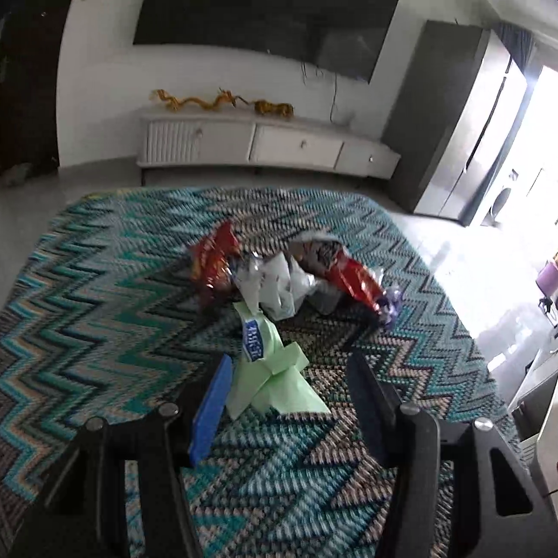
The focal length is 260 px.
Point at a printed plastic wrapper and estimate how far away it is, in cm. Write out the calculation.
Pixel: (212, 253)
Edge pixels: (205, 236), (228, 291)
Size in pixels = √((228 − 205)² + (291 − 236)²) = 60 px
Actual size ≈ 5.4 cm
Depth = focal length × actual size ÷ size in pixels = 260 × 5.4 ÷ 60 = 23.4 cm
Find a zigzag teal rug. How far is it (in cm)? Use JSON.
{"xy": [100, 328], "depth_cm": 18.9}
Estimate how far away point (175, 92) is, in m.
1.071
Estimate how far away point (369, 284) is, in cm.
24.5
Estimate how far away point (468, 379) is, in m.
0.249
